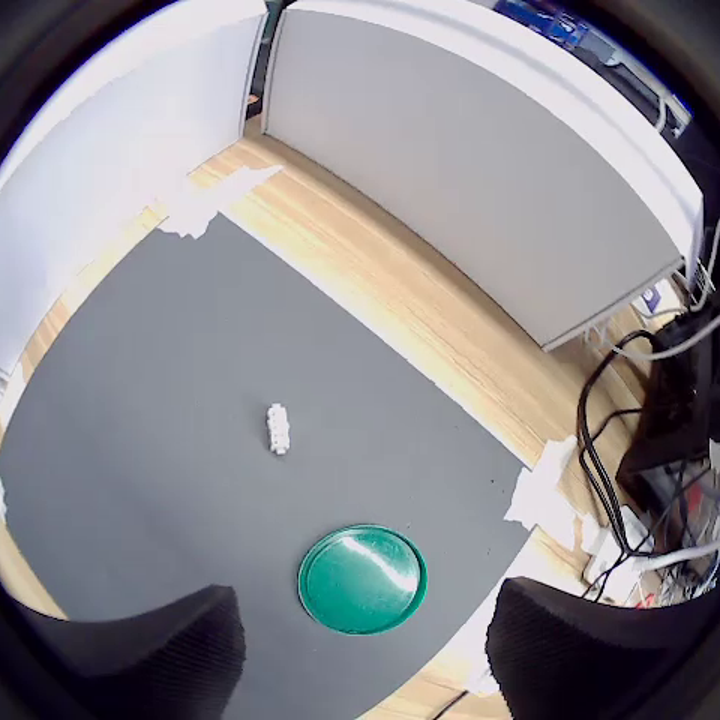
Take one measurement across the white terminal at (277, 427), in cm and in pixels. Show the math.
Real size ≈ 3.2 cm
Endpoints: (277, 404), (277, 455)
Size in the image = 455 - 404 = 51 px
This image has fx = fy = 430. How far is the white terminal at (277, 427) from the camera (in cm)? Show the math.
Depth = focal length * real size / size in the image = 430 * 3.2 / 51 = 27.0 cm
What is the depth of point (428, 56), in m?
0.174
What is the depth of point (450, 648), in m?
0.244
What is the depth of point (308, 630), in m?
0.231
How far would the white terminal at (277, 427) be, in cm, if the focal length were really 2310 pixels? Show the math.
Depth = focal length * real size / size in the image = 2310 * 3.2 / 51 = 144.9 cm
